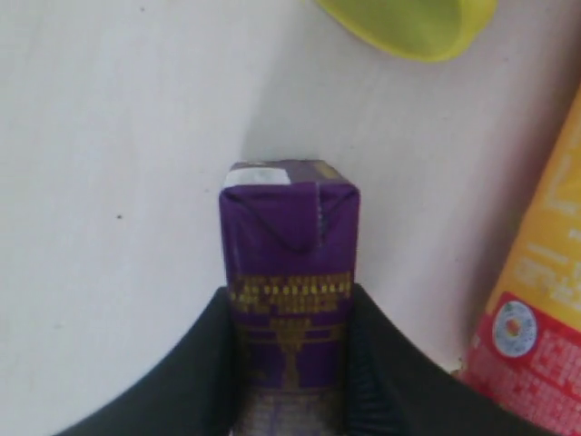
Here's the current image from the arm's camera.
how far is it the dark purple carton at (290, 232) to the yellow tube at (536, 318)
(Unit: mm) Around 63 millimeters
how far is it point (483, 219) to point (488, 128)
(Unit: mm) Around 32 millimeters
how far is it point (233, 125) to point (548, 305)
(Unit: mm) Around 98 millimeters
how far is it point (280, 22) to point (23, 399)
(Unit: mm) Around 146 millimeters
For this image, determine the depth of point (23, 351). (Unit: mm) Around 145 millimeters
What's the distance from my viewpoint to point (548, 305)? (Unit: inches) Around 4.1 inches
